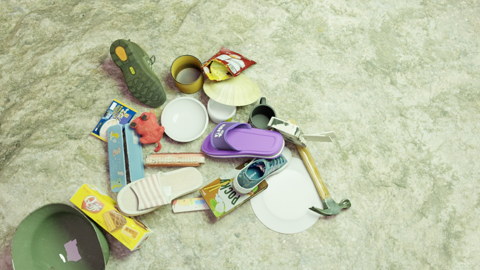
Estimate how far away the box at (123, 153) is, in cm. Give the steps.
Opposite edges: (113, 125), (118, 191)
Actual size parallel to the image plane ≈ 20.6 cm
Size in the image = √((118 − 113)² + (191 − 125)²) = 66 px
Focal length ≈ 340 px
Distance from the camera = focal length × actual size / size in the image = 340 × 20.6 / 66 = 106.1 cm
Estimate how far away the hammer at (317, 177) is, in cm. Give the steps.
Opposite edges: (296, 145), (347, 209)
Actual size parallel to the image plane ≈ 26.0 cm
Size in the image = √((347 − 296)² + (209 − 145)²) = 82 px
Distance from the camera = focal length × actual size / size in the image = 340 × 26.0 / 82 = 107.8 cm
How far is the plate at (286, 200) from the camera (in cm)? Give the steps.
Opposite edges: (256, 217), (309, 174)
Actual size parallel to the image plane ≈ 21.4 cm
Size in the image = √((309 − 256)² + (217 − 174)²) = 68 px
Distance from the camera = focal length × actual size / size in the image = 340 × 21.4 / 68 = 107.0 cm
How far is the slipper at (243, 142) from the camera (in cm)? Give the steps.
Opposite edges: (203, 140), (284, 142)
Actual size parallel to the image plane ≈ 24.0 cm
Size in the image = √((284 − 203)² + (142 − 140)²) = 81 px
Distance from the camera = focal length × actual size / size in the image = 340 × 24.0 / 81 = 100.7 cm
